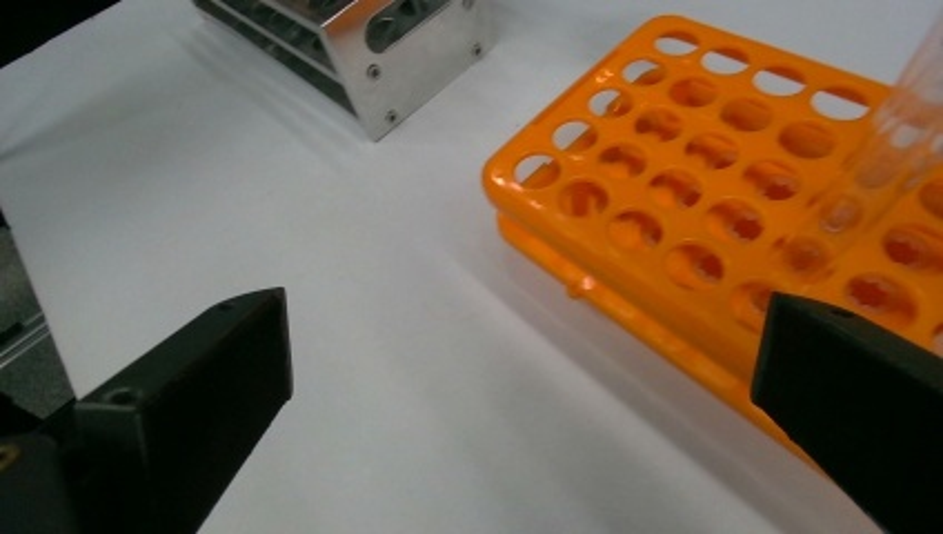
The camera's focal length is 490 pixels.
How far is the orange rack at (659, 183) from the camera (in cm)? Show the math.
True size ≈ 12.6 cm
Opposite edges: (650, 344), (842, 71)
Size in pixels = √((842 - 650)² + (344 - 71)²) = 334 px
Depth = focal length · true size / size in pixels = 490 · 12.6 / 334 = 18.5 cm
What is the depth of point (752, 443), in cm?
16.7
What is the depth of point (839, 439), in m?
0.073
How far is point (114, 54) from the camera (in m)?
0.394
